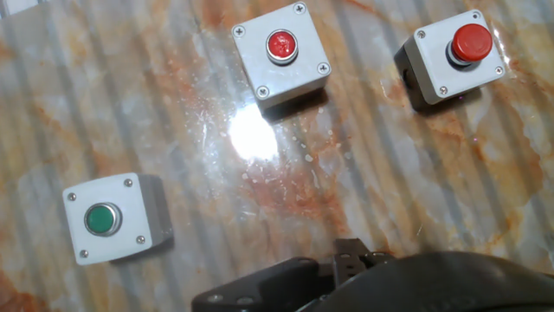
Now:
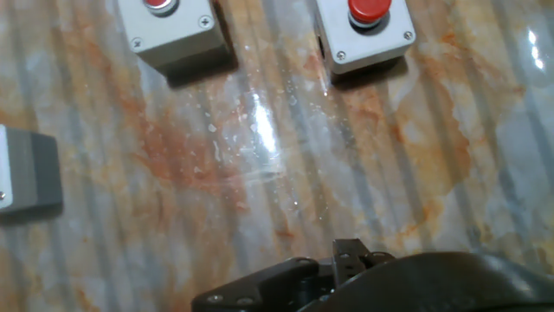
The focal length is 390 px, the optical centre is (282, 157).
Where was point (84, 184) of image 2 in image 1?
[193, 218]
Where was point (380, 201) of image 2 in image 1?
[468, 215]
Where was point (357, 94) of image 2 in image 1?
[440, 119]
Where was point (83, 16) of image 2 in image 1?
[176, 59]
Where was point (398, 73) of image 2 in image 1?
[474, 98]
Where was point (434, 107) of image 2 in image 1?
[507, 127]
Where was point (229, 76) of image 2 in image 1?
[320, 109]
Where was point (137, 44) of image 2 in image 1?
[262, 92]
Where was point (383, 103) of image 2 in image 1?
[463, 126]
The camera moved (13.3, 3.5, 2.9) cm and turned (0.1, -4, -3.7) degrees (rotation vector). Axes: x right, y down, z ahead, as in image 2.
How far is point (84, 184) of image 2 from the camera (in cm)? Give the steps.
Match in image 1: (193, 218)
Lens distortion: small
Corrected for the turn = (193, 218) rotated by (-0.1, 4, 3.7) degrees = (218, 213)
Shift in x = 218 - 84 = 134 px
Pixels from centre = 218 - 282 = -64 px
Depth = (focal length * move right - pixels from centre * move ahead) / shift = (390 * 13.3 - (-64) * 2.9) / 134 = (5187 - (-185.6)) / 134 = 5372.6 / 134 = 40.1 cm
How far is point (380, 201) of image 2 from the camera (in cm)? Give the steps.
Match in image 1: (468, 215)
Lens distortion: small
Corrected for the turn = (468, 215) rotated by (-0.1, 4, 3.7) degrees = (498, 231)
Shift in x = 498 - 380 = 118 px
Pixels from centre = 498 - 282 = 216 px
Depth = (focal length * move right - pixels from centre * move ahead) / shift = (390 * 13.3 - 216 * 2.9) / 118 = (5187 - 626.4) / 118 = 4560.6 / 118 = 38.6 cm
